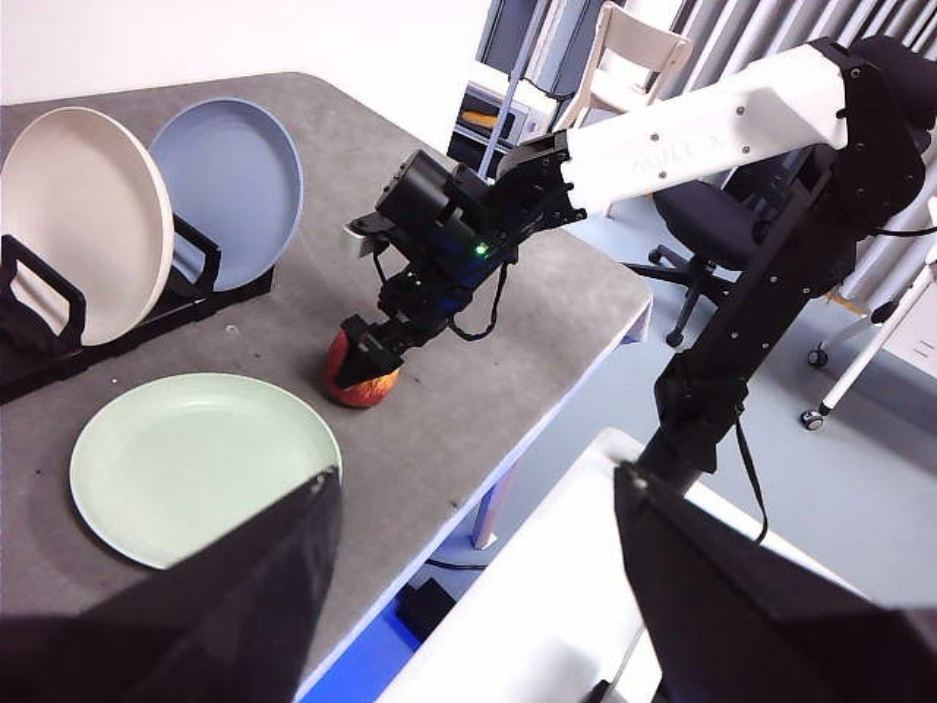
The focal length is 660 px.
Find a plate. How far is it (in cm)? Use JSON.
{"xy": [186, 454], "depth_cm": 55.3}
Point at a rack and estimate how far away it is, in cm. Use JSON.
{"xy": [40, 358], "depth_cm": 56.0}
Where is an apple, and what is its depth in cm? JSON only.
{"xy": [366, 394], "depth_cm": 64.3}
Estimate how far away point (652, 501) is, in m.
0.112
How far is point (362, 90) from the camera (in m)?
1.439
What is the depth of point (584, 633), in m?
0.555
